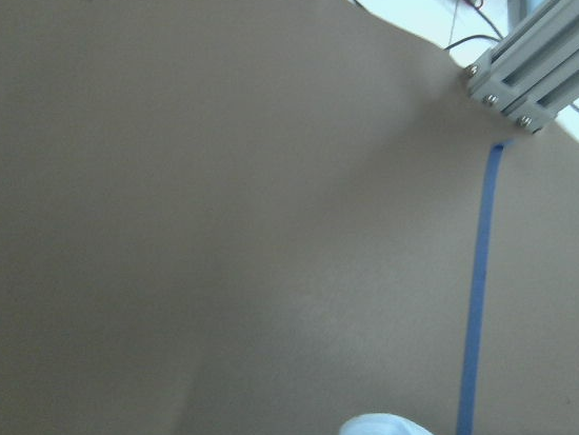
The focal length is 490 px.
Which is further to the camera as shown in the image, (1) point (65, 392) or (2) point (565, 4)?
(2) point (565, 4)

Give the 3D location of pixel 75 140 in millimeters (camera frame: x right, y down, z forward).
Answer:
(-113, -41, 263)

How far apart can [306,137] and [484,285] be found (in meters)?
0.160

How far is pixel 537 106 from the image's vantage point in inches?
15.03

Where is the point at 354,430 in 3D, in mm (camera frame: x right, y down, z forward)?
(31, 102, 235)

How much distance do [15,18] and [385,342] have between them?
0.283 meters

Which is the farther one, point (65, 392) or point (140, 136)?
point (140, 136)

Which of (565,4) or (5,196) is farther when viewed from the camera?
(565,4)

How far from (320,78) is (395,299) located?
0.173m

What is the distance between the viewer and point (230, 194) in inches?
11.25

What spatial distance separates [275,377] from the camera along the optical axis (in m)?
0.245

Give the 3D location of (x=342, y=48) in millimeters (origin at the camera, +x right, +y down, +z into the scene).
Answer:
(42, -134, 389)

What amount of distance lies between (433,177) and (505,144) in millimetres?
93

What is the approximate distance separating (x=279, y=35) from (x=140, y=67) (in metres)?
0.116

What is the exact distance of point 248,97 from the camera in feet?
1.078

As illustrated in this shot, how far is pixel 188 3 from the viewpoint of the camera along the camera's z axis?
0.347 metres

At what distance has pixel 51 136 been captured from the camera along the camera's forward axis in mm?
258

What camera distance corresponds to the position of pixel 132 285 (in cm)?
23.8

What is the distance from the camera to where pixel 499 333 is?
0.320m

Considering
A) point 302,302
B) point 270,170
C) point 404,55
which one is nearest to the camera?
point 302,302

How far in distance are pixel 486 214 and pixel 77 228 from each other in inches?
11.11

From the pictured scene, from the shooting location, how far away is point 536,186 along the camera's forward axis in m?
0.402

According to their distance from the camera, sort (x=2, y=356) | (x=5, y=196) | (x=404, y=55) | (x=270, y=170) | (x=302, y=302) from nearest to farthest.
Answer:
1. (x=2, y=356)
2. (x=5, y=196)
3. (x=302, y=302)
4. (x=270, y=170)
5. (x=404, y=55)
